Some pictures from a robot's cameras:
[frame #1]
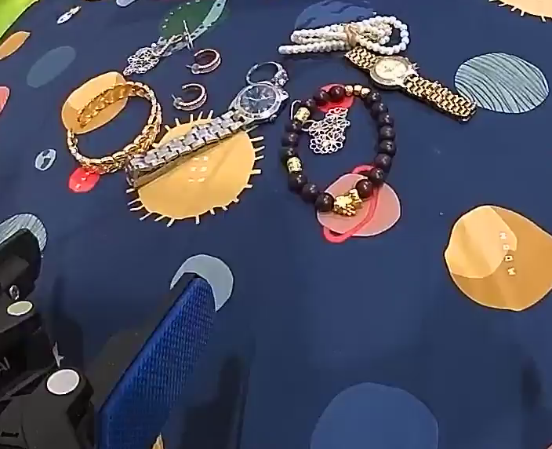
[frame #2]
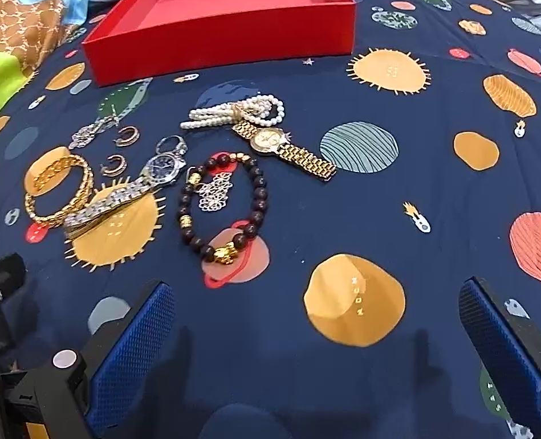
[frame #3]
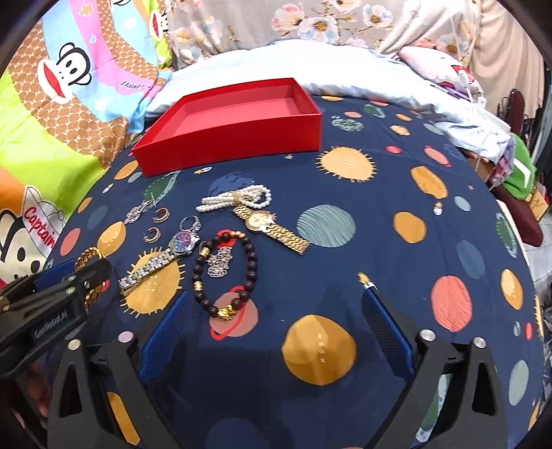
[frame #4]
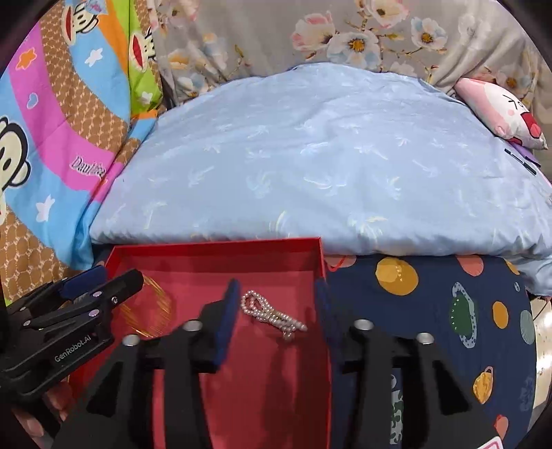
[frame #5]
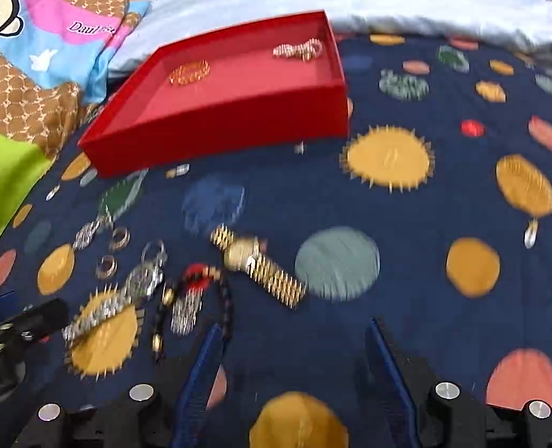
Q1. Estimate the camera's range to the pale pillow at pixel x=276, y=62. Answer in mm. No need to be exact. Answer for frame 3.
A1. Around 574 millimeters.

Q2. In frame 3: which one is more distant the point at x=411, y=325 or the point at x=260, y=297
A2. The point at x=260, y=297.

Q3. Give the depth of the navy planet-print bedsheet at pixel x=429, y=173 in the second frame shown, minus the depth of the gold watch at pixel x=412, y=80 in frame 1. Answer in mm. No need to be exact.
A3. -33 millimeters.

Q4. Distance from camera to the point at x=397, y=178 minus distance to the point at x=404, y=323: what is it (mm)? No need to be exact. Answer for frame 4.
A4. Around 78 millimeters.

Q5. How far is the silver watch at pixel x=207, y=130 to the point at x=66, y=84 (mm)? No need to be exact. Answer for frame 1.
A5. Around 124 millimeters.

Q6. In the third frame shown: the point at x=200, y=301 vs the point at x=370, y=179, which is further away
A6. The point at x=370, y=179.

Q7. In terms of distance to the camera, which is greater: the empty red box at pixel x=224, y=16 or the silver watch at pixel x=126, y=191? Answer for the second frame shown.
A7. The empty red box.

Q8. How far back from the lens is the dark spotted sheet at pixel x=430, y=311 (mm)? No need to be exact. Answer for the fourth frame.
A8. Around 153 millimeters.

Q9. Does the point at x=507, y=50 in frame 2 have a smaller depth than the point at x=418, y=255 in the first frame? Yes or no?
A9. No.

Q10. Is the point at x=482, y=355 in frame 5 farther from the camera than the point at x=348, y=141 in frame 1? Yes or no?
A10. No.

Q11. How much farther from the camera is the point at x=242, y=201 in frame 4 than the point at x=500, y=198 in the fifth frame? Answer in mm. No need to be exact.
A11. 51 millimeters.

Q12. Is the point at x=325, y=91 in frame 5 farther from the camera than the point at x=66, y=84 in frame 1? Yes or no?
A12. No.

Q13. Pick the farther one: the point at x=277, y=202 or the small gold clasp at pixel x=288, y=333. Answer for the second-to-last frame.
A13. The point at x=277, y=202.

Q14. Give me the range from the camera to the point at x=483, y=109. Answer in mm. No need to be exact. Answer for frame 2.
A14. Around 224 millimeters.

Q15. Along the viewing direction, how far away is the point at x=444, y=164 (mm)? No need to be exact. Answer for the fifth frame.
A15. Around 214 millimeters.

